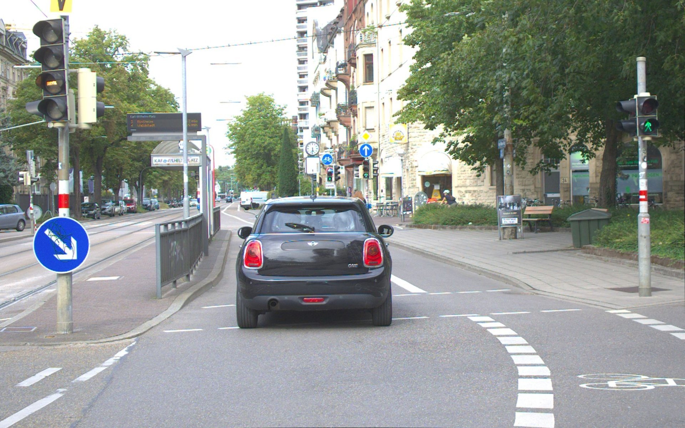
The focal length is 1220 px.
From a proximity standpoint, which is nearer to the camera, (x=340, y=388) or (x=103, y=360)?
(x=340, y=388)

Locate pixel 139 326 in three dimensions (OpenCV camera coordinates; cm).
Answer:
(-224, 130, 1365)

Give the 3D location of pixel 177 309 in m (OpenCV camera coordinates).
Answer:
(-2.11, 1.29, 15.91)

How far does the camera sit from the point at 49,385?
9.66 metres

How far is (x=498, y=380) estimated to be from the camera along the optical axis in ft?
31.7

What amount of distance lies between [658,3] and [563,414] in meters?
14.2

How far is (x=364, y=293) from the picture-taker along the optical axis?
491 inches

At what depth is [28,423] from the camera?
820cm

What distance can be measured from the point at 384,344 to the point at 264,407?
3537 mm

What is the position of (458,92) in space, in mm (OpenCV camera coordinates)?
(4088, -4023, 42083)

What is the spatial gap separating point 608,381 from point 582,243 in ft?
70.3

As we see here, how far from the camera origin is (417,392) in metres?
9.25

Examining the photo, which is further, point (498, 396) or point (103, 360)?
point (103, 360)

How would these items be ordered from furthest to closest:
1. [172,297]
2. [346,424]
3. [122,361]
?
[172,297], [122,361], [346,424]

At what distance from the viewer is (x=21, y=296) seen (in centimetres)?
1900

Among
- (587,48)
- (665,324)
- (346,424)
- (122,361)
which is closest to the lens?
(346,424)

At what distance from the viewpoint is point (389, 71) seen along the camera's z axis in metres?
79.8

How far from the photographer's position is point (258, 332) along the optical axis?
1290cm

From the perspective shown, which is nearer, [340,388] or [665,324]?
[340,388]

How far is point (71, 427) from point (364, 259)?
5.00 meters

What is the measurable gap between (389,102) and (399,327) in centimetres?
6754

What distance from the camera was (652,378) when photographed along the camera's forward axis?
9.72m

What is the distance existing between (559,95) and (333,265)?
17880 mm
